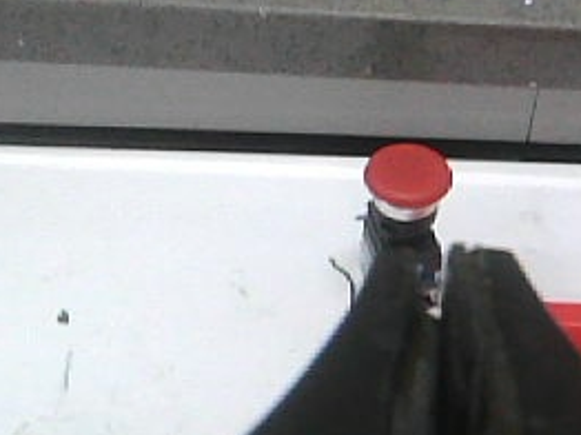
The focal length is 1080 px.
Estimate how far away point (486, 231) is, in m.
0.552
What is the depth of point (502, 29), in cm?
53.5
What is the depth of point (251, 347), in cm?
48.4
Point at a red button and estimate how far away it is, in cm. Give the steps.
Position in the image: (406, 174)
Opposite edges: (364, 175), (451, 175)
Size in the image = 451 - 364 = 87 px
Physical size ≈ 3.3 cm
Distance = focal length · physical size / size in the image = 1080 · 3.3 / 87 = 41.0 cm
